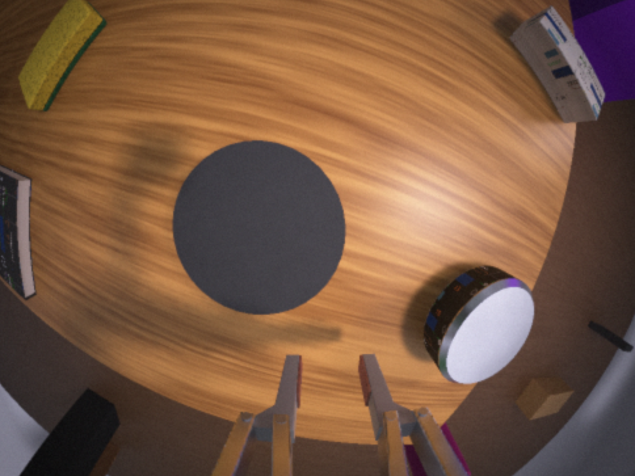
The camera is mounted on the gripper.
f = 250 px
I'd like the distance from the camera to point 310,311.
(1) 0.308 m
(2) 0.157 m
(2) 0.157 m
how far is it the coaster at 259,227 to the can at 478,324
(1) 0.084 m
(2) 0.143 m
(2) 0.143 m
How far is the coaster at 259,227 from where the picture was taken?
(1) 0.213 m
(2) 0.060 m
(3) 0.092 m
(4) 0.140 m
(4) 0.140 m
